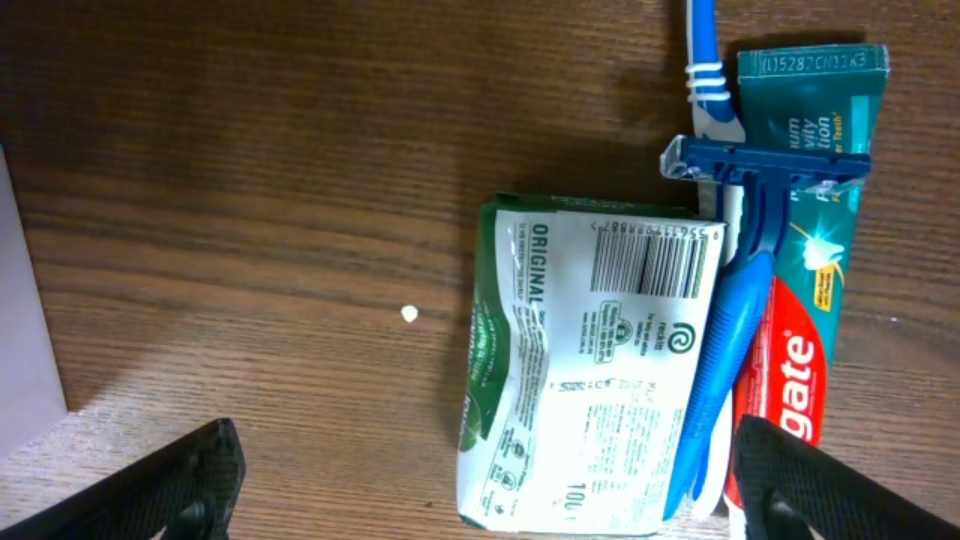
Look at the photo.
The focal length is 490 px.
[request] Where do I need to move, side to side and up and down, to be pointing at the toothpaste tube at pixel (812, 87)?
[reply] 82 millimetres to the right, 62 millimetres up
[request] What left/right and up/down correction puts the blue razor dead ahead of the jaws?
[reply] 66 millimetres to the right, 46 millimetres up
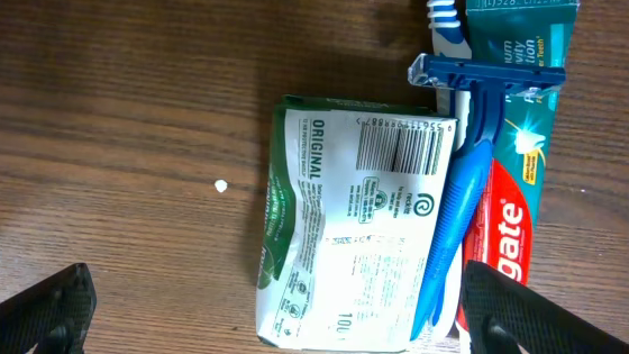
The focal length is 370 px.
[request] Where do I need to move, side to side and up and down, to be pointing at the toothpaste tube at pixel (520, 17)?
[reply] 82 millimetres to the right, 62 millimetres up
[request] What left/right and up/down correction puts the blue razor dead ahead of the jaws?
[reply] 67 millimetres to the right, 45 millimetres up
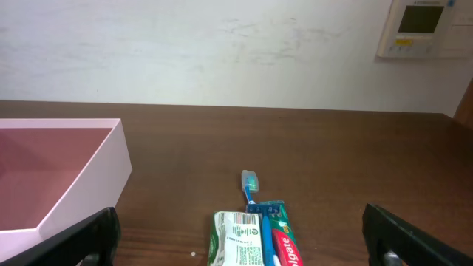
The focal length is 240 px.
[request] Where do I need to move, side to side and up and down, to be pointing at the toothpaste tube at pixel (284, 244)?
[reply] 54 millimetres to the right, 145 millimetres down
